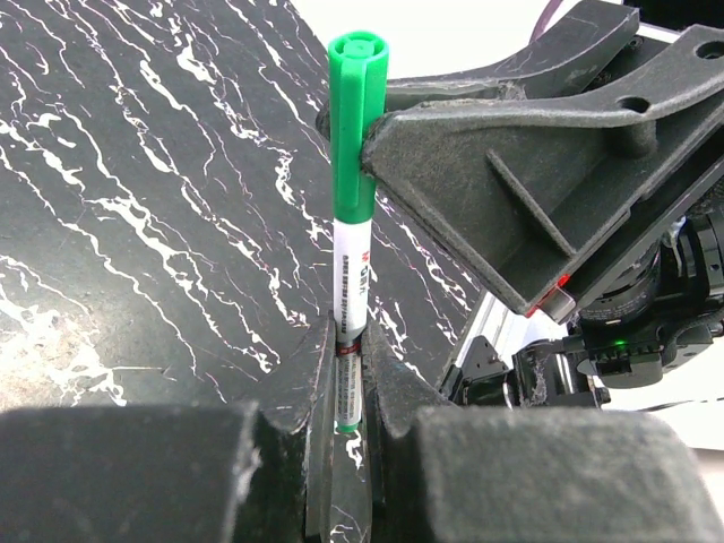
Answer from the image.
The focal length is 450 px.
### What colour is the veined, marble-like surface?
It is dark grey to black with white veins.

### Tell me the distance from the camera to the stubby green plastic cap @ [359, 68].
8.7 cm.

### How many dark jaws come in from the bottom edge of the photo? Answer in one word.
Two

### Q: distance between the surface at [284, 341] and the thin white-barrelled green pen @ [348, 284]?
26.5 cm.

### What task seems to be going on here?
A marker pen is being held between two grippers, perhaps to pass it from one to the other.

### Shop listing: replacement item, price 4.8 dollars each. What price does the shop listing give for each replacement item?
The listed price is 4.8 dollars each.

